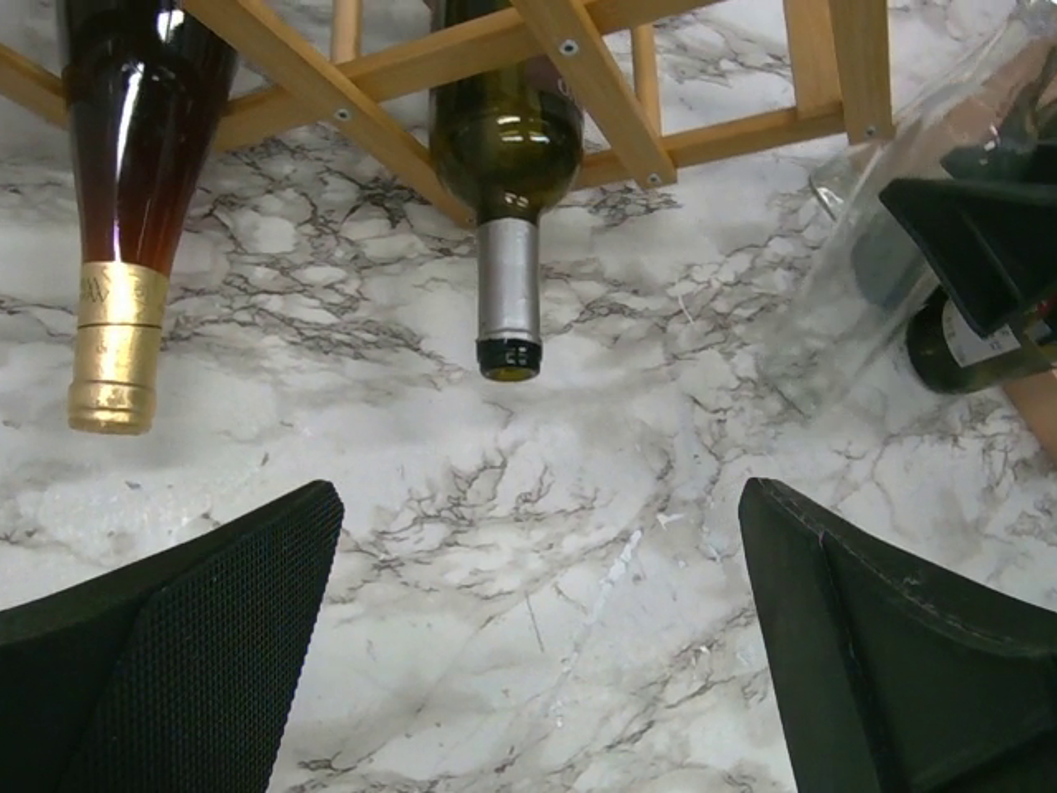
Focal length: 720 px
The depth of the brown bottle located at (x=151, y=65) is 0.275 m.
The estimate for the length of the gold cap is 0.064 m.
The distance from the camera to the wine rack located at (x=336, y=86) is 0.288 m.
